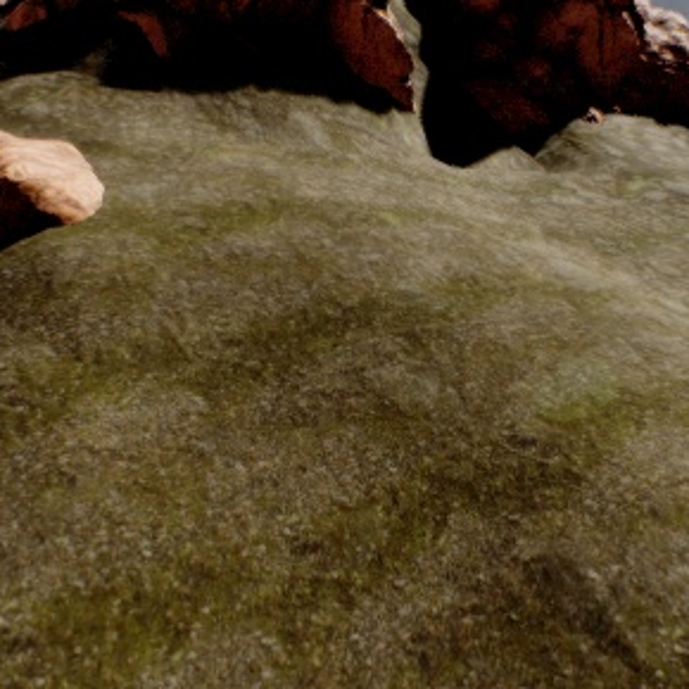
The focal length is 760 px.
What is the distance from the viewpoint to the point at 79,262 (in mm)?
11876

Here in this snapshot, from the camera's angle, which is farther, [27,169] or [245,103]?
[245,103]

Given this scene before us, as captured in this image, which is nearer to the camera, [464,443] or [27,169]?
[464,443]

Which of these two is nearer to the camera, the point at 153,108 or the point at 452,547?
the point at 452,547

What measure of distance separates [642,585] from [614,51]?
73.9 ft

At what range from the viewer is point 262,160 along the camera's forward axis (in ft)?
52.7

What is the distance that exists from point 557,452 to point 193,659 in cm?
481

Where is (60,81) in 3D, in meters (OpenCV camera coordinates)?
(-6.71, -6.30, 18.15)

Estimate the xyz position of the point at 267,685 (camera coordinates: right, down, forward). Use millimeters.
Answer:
(-725, 3290, 7748)

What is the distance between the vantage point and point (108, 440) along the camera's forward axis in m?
9.75

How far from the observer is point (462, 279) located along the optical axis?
12633 mm

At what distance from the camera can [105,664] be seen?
7852 mm

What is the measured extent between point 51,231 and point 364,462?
6.56 meters

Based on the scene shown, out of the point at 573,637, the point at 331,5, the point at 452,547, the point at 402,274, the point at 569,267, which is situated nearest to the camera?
the point at 573,637

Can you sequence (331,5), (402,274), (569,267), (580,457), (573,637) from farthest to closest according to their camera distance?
1. (331,5)
2. (569,267)
3. (402,274)
4. (580,457)
5. (573,637)

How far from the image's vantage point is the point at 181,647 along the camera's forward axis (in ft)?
26.3

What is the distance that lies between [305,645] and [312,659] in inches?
6.5

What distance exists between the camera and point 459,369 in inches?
427

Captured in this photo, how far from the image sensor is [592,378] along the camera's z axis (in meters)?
10.6

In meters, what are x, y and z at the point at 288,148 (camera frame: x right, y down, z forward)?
(-1.25, -4.56, 17.35)

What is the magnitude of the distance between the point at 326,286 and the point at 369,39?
11.1 m

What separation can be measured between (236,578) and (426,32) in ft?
67.9

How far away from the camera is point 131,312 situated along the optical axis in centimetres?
1135
